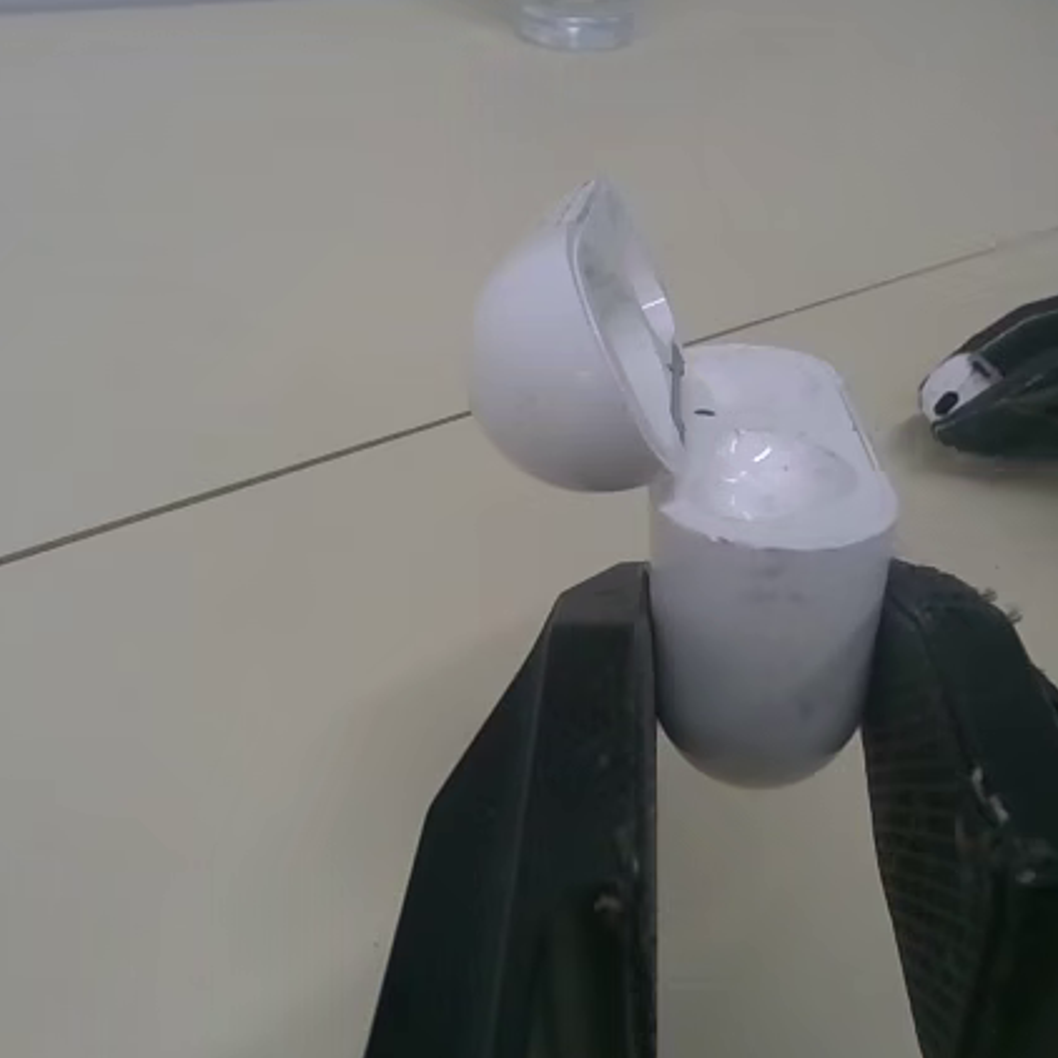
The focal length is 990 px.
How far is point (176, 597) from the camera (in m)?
0.184
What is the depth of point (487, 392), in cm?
7.9
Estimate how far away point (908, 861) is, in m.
0.073
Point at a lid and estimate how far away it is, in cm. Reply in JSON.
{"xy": [577, 367], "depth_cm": 7.6}
